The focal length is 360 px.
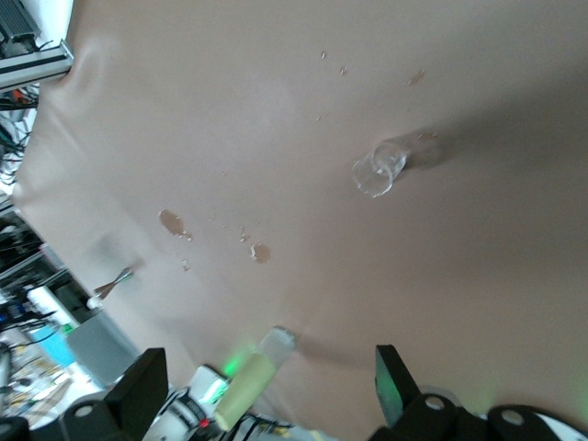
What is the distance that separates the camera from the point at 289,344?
83.3 cm

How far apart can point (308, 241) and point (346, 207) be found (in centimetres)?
11.9

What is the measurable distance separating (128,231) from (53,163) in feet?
1.041

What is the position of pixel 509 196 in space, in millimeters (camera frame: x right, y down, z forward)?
(243, -29, 401)

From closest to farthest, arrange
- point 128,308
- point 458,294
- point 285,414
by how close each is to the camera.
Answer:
point 458,294
point 285,414
point 128,308

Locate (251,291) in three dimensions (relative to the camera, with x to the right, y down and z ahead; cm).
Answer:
(-10.5, 16.3, 83.3)

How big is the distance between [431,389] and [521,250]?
1.207 ft

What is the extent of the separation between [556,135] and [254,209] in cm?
46.0

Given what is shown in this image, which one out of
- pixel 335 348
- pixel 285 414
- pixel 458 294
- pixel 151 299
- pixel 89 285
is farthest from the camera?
pixel 89 285

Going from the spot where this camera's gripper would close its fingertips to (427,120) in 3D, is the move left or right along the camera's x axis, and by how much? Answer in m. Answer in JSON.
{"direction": "right", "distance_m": 0.161}

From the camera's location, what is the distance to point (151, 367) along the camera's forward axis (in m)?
0.133

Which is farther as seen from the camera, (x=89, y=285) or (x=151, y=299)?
(x=89, y=285)

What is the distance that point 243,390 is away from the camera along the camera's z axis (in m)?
0.734

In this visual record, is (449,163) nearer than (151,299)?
Yes

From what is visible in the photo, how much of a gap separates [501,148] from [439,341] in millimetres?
346

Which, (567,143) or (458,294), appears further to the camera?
(458,294)

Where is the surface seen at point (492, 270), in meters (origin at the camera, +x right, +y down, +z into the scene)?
(0.258, 0.064, 0.463)

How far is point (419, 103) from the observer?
0.400 m

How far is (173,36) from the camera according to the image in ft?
1.768

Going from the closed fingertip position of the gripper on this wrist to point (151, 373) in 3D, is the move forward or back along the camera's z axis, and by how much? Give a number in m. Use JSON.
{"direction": "back", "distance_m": 0.031}

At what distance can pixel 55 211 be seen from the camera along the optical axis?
1.306m

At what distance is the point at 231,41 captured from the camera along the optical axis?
489 millimetres

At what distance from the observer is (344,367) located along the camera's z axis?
31.14 inches

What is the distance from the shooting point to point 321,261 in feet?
2.092

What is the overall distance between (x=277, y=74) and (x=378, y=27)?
0.493 ft

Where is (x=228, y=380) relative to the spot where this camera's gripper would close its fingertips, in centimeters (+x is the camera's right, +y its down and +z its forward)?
(-22.8, 50.2, 108.6)

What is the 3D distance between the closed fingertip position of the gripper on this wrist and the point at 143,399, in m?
0.058
